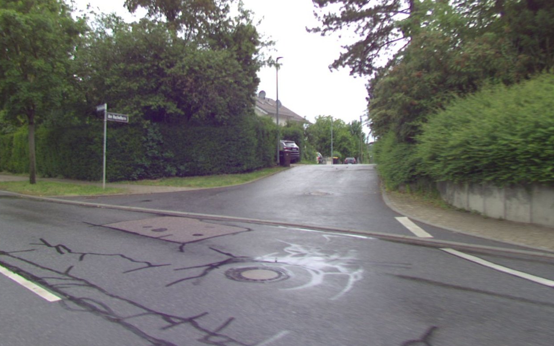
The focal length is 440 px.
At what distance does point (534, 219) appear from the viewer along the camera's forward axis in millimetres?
8924

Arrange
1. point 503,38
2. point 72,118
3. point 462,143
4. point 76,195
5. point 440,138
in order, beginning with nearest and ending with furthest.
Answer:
1. point 462,143
2. point 440,138
3. point 503,38
4. point 76,195
5. point 72,118

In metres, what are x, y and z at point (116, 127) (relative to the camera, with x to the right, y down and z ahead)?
(-6.68, -1.83, 17.72)

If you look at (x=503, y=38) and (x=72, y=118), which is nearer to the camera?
(x=503, y=38)

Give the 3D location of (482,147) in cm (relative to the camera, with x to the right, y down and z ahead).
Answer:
(419, -53, 966)

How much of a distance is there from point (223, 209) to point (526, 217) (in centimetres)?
629

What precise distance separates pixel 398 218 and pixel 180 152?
442 inches

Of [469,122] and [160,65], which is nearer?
[469,122]

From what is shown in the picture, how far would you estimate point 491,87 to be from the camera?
39.8 ft

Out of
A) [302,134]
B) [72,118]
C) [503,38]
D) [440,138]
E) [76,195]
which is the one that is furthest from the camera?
[302,134]

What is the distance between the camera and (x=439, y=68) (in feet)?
46.4

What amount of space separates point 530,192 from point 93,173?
1565cm

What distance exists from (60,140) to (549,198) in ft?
62.6

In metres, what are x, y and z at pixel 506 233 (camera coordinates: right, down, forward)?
(3.83, 0.98, 8.01)

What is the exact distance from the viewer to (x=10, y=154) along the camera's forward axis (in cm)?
2400

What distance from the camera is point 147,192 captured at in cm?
1427

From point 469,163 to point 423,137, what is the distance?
126 inches

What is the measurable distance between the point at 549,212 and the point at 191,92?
15444 mm

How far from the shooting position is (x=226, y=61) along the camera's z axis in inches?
724

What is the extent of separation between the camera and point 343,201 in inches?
479

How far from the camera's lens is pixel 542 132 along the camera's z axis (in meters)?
8.56

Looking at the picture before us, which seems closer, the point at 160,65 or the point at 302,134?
the point at 160,65

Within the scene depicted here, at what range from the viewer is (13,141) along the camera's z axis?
929 inches
